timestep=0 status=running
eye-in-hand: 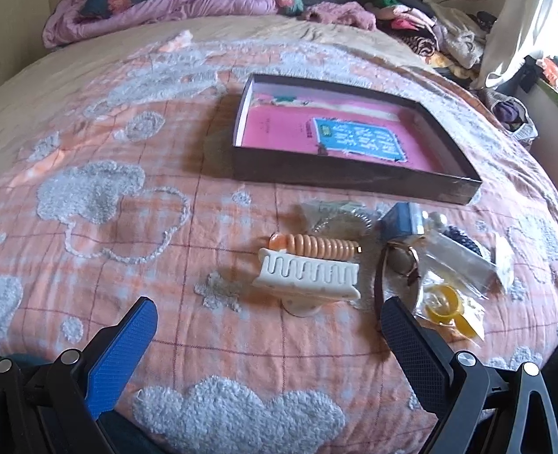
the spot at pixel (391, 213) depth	23.4cm
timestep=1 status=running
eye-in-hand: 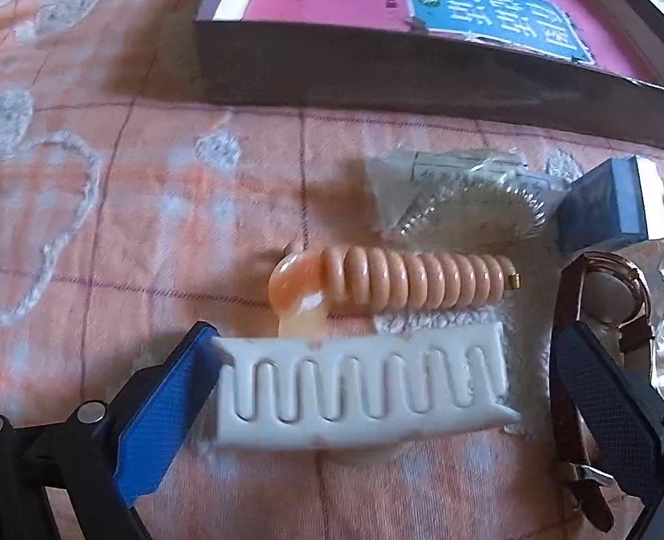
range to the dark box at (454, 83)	14.7cm
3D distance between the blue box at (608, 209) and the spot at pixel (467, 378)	8.1cm
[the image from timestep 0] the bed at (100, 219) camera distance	22.5cm
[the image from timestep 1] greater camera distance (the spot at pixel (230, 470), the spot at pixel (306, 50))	the spot at pixel (306, 50)
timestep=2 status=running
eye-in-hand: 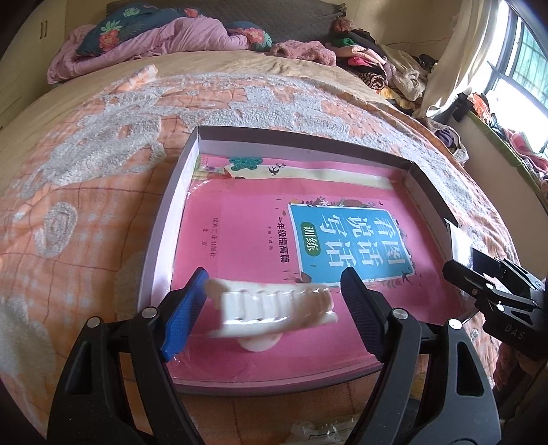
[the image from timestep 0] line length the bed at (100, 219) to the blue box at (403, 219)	28.2cm
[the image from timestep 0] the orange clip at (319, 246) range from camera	22.3cm
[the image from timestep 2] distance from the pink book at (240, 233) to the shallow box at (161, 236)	6.4cm
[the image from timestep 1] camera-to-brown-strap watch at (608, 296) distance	12.6cm
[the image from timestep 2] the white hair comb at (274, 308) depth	9.1cm
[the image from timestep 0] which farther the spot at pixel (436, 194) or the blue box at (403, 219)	the spot at pixel (436, 194)
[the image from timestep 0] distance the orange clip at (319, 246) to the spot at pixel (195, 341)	12.2cm
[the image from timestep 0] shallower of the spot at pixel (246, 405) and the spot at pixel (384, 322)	the spot at pixel (384, 322)
